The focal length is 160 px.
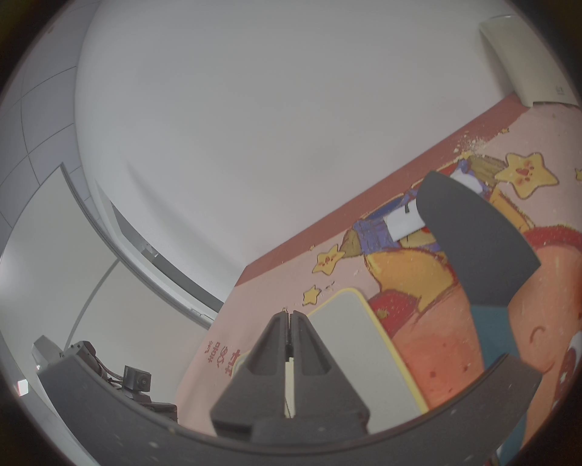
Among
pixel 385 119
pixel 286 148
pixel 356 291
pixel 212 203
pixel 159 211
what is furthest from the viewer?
pixel 159 211

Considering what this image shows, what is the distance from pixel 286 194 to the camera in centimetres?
39.9

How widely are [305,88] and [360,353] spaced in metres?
0.40

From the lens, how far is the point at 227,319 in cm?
42.0

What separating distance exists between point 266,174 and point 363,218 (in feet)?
0.83

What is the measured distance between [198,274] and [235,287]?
2.123ft

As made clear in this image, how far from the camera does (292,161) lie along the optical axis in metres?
0.34

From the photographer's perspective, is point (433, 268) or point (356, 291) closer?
point (433, 268)

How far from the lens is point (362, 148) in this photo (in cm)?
27.4

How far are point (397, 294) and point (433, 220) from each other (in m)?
0.08

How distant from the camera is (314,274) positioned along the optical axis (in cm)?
26.5

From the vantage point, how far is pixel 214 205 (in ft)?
1.68

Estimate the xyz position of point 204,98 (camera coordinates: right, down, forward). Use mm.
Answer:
(-214, -334, 283)

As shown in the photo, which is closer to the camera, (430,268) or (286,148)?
(430,268)

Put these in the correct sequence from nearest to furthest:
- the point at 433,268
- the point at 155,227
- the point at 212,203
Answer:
the point at 433,268
the point at 212,203
the point at 155,227

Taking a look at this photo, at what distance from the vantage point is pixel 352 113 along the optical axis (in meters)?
0.24

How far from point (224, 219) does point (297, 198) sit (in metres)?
0.29

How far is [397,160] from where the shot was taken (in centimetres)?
26.2

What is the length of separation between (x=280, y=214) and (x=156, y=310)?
0.53 metres

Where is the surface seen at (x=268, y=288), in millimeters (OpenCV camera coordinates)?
(-54, 130, 362)

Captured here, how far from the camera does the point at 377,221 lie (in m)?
0.23

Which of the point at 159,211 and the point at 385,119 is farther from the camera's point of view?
the point at 159,211

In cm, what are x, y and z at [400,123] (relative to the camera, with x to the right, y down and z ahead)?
(20.2, -20.4, 21.6)
